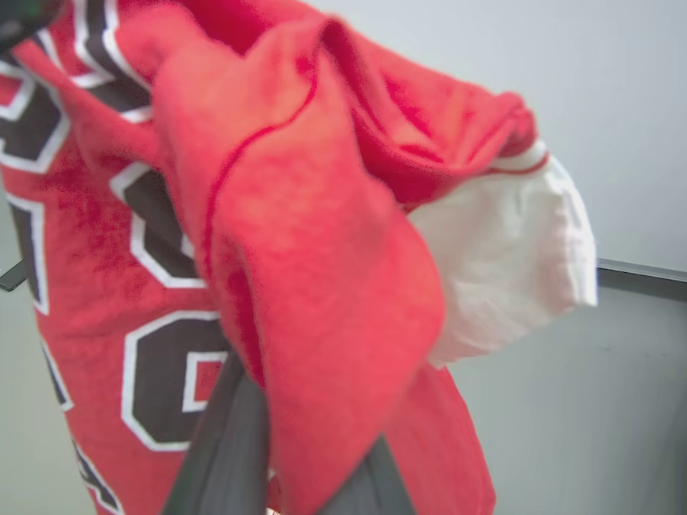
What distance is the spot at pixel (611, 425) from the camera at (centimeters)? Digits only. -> 56.3
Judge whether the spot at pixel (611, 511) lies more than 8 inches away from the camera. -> yes
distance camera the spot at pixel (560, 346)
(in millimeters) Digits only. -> 664
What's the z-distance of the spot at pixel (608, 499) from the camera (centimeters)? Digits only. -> 49.4
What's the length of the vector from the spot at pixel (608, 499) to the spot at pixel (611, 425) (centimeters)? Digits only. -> 10.5
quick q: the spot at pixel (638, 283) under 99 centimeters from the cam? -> yes
